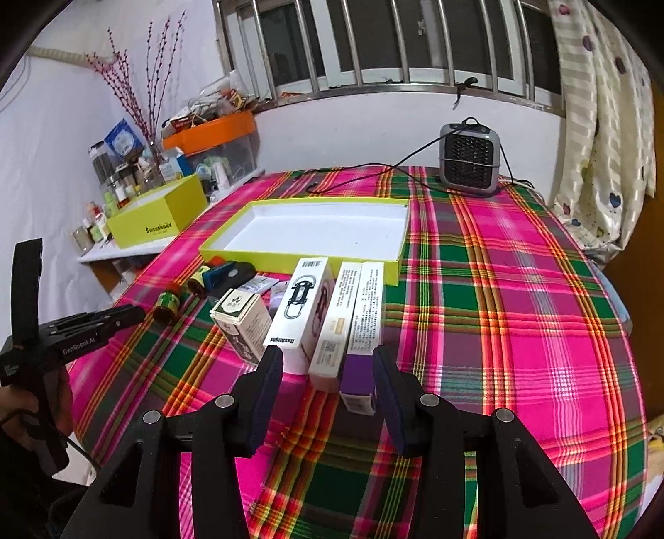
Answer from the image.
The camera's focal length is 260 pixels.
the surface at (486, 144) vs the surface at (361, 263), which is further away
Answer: surface at (486, 144)
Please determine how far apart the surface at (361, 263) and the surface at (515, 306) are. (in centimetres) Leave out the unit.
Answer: 17.0
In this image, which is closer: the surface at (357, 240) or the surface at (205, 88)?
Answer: surface at (357, 240)
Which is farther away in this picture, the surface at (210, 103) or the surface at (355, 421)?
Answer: surface at (210, 103)
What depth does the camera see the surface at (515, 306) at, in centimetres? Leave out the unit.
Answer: 21.4
